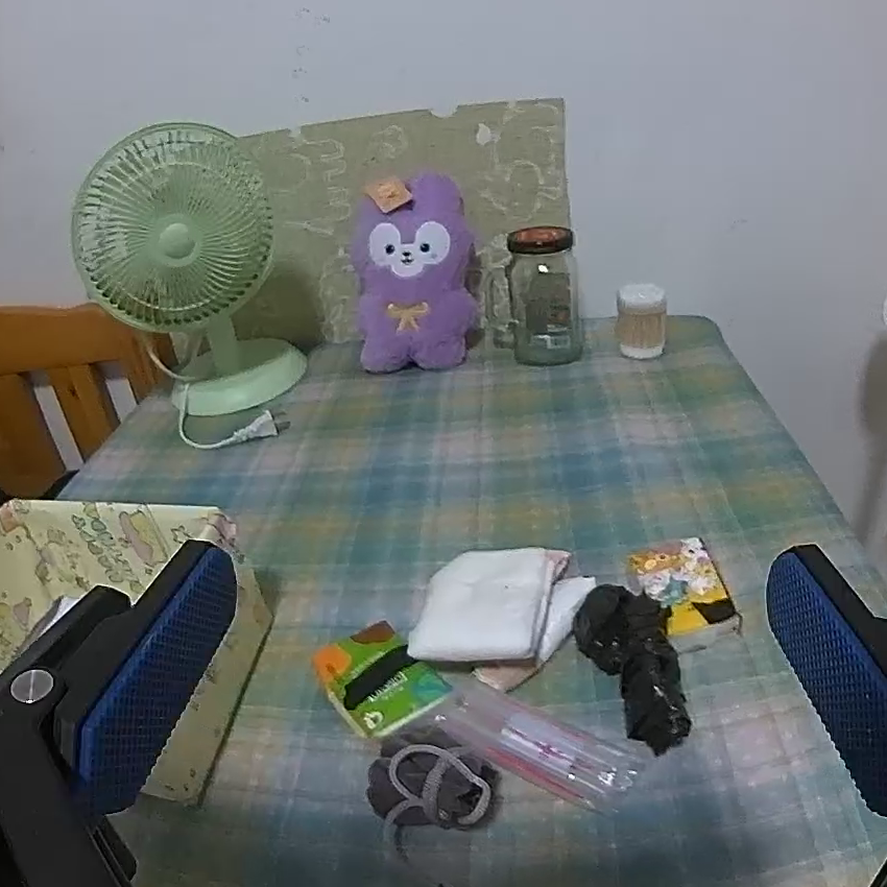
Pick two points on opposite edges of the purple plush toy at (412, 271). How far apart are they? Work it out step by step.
Real size ≈ 12.3 cm
Edge pixels: (359, 275), (466, 268)
Size in the image = √((466 - 359)² + (275 - 268)²) = 107 px
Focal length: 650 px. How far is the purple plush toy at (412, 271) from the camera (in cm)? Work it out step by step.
Depth = focal length · real size / size in the image = 650 · 12.3 / 107 = 74.7 cm
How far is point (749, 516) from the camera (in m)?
0.45
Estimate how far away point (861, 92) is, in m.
0.69
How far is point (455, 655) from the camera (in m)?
0.33
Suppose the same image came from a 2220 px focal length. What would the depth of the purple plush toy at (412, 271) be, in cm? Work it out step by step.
Depth = focal length · real size / size in the image = 2220 · 12.3 / 107 = 255.2 cm
